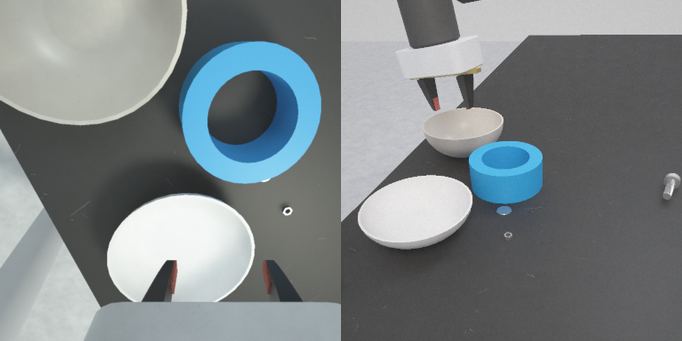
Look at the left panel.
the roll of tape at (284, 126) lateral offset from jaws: Right: 6.1 centimetres.
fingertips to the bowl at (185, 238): 16.4 centimetres.
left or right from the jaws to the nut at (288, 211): Right.
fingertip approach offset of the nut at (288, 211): 15.8 centimetres.
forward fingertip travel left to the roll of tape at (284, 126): 12.6 centimetres.
